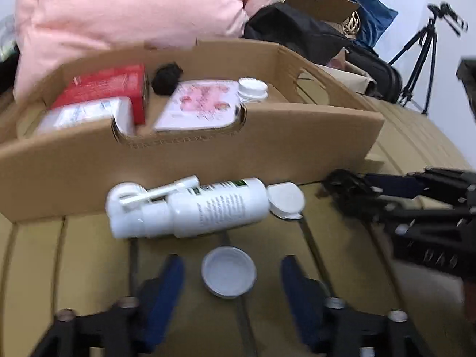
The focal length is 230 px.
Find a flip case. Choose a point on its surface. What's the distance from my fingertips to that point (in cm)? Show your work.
Where the fingertips would meet: pixel (230, 260), depth ≈ 13.1 cm
Flip case: pixel (286, 199), depth ≈ 14.9 cm
Ahead = object depth − fingertip depth = 14.9 − 13.1 = 1.8 cm
Right of the fingertips ≈ 3.8 cm
Down from the fingertips ≈ -3.7 cm
Straight-line distance = √(ahead² + right² + down²) = √(1.8² + 3.8² + (-3.7)²) = 5.6 cm
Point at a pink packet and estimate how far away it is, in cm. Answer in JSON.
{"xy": [200, 107], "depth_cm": 19.4}
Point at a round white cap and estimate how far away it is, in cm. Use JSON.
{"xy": [227, 272], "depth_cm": 11.6}
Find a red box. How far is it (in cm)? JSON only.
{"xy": [104, 86], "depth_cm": 18.1}
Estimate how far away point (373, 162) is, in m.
0.18
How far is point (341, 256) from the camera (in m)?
0.14
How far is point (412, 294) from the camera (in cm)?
12.1
